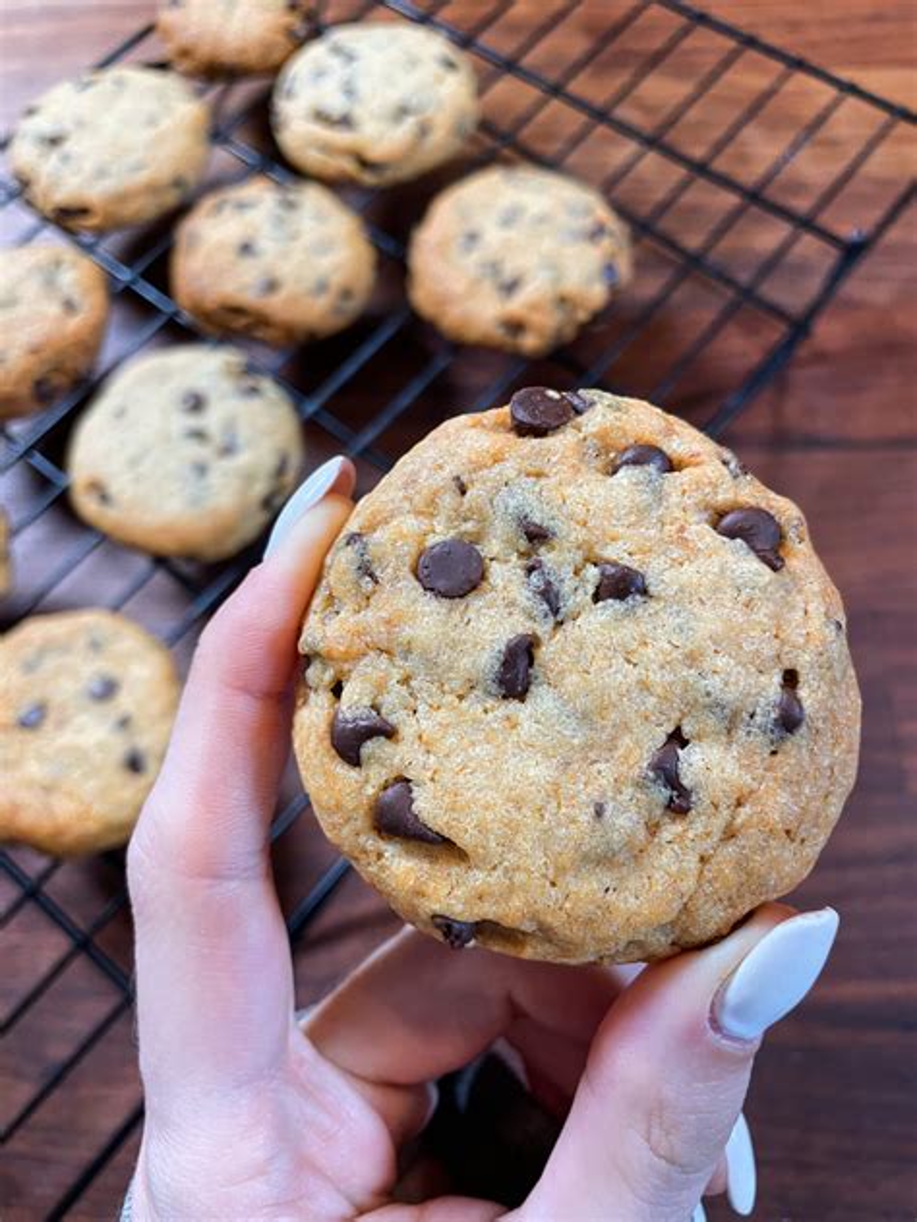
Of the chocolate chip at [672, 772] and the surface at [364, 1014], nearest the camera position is the chocolate chip at [672, 772].
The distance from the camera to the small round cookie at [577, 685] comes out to 7.5 in.
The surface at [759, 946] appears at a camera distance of 7.6 in.
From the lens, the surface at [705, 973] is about 7.6 in away.
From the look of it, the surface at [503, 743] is 7.5 in from the camera.
